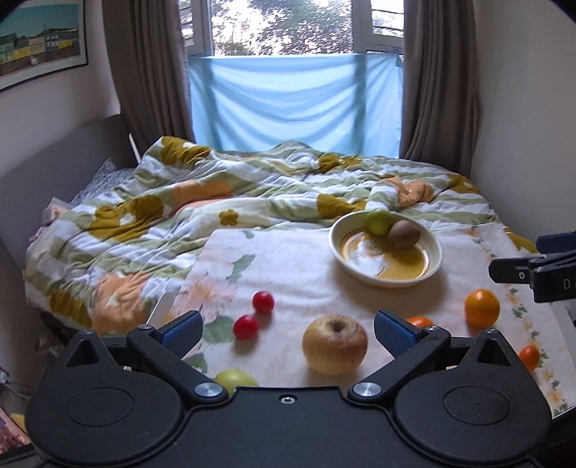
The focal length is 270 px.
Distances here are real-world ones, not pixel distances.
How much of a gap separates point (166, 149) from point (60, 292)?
0.752 m

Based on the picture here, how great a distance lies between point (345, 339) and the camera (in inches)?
9.92

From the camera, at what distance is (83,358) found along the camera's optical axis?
7.0 cm

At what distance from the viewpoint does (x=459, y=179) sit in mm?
1071

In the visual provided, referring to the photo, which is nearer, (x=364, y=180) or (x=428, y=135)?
(x=364, y=180)

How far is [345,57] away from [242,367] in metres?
1.569

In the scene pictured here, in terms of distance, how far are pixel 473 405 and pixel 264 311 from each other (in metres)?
0.313

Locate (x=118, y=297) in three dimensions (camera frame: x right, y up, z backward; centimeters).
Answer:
(-47.0, -12.8, -63.2)

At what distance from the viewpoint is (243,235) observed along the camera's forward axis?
50.3 centimetres

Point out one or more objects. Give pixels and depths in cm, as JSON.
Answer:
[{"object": "floral-printed white cloth", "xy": [288, 273], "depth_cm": 41.6}, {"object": "fuzzy brown kiwi", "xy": [404, 234], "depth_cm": 41.9}, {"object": "pale green fruit", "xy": [378, 221], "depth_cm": 44.4}, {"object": "bright orange citrus", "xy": [481, 307], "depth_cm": 28.6}, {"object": "large yellowish-brown apple", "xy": [334, 343], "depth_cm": 24.9}]

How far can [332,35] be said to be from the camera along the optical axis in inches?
44.80

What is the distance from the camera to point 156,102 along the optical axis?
3.976 ft

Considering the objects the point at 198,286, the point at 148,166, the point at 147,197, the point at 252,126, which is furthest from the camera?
the point at 252,126

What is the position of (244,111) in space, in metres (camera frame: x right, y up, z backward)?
(-0.263, 0.841, -1.447)

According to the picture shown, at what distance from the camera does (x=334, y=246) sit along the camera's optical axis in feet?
1.373

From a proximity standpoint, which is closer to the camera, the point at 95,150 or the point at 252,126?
the point at 95,150

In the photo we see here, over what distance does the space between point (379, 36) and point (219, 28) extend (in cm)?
93.0

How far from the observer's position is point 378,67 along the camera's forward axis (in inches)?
47.43
